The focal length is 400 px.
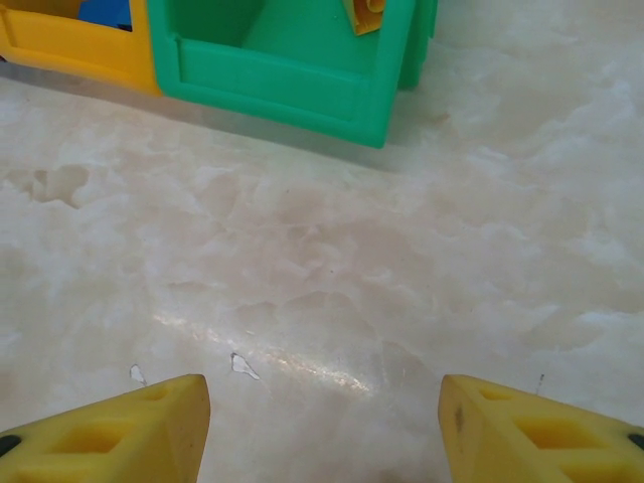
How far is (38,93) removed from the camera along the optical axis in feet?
0.868

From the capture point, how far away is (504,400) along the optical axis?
76mm

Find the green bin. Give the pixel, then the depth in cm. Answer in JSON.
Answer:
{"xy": [292, 70], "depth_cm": 17.2}

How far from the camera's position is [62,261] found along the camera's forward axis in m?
0.216

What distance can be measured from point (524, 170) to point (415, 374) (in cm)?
10.7

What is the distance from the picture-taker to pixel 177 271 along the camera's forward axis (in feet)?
0.659

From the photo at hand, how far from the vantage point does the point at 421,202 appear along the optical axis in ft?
0.619

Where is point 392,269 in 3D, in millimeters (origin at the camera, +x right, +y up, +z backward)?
(32, -11, -181)

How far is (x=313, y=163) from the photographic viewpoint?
0.207 metres

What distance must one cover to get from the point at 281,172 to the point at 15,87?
21.3cm

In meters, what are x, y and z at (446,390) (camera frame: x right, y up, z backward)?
(0.028, -0.033, -0.089)

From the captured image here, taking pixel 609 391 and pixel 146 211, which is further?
pixel 146 211

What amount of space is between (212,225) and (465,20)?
0.588ft

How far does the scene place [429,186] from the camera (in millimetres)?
190

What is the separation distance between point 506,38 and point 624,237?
0.120 meters

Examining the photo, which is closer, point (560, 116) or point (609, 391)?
point (609, 391)

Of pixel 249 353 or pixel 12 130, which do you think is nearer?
pixel 249 353

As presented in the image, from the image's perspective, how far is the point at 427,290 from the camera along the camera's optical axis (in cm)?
17.5
